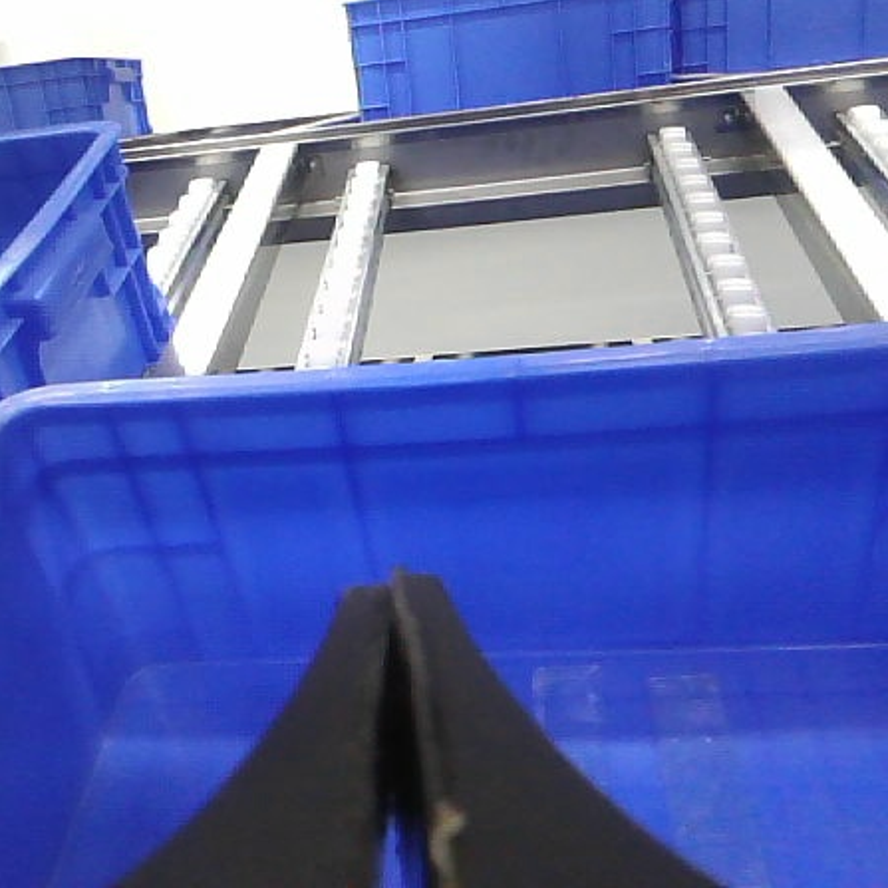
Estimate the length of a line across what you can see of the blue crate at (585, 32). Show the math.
Actual size: about 42.6 cm
Edges: (356, 64), (669, 20)
Size in the image = sqrt((669 - 356)^2 + (64 - 20)^2) = 316 px
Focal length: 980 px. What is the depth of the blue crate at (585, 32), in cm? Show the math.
Depth = focal length * actual size / size in the image = 980 * 42.6 / 316 = 132.1 cm
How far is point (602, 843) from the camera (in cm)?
6.5
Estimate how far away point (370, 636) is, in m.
0.097
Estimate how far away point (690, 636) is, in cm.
43.6
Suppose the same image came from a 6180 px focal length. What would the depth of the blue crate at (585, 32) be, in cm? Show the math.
Depth = focal length * actual size / size in the image = 6180 * 42.6 / 316 = 833.1 cm
